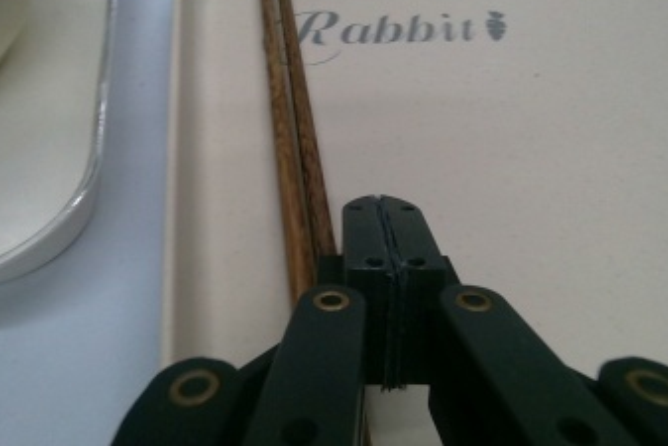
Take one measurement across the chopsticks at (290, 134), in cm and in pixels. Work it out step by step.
Physical span ≈ 1.2 cm
Endpoints: (275, 136), (314, 132)
Span in pixels = √((314 − 275)² + (136 − 132)²) = 39 px
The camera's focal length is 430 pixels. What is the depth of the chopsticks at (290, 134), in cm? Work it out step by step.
Distance from the camera = focal length × physical span / span in pixels = 430 × 1.2 / 39 = 13.2 cm
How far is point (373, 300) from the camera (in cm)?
7.7
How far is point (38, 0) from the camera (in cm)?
15.8
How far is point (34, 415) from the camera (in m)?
0.092
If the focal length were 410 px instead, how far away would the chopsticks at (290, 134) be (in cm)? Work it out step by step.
Distance from the camera = focal length × physical span / span in pixels = 410 × 1.2 / 39 = 12.6 cm
